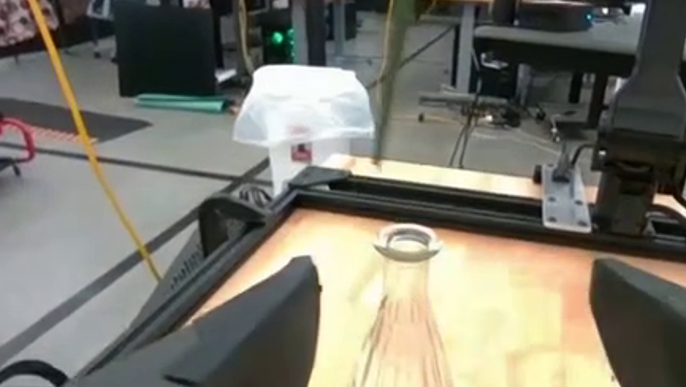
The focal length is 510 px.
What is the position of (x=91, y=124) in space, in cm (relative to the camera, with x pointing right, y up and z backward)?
(-168.1, 46.4, -371.3)

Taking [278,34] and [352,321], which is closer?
[352,321]

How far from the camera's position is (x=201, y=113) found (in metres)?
3.931

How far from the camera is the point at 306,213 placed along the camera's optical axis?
597 millimetres

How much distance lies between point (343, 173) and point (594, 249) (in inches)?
12.23

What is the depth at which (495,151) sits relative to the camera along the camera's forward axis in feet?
10.319

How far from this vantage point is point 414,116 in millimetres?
3749

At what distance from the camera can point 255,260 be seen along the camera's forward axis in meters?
0.512

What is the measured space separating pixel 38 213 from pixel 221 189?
79.3 centimetres

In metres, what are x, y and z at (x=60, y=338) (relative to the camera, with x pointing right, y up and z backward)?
(-0.878, -0.458, -1.728)

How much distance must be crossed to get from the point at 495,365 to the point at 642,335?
0.315 metres

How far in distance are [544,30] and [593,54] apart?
0.138 m

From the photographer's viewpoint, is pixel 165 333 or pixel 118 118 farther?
pixel 118 118

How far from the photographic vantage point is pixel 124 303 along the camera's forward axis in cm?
188.0

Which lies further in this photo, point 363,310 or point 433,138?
point 433,138

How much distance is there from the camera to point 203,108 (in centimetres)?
397.3

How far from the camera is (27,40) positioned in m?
5.621
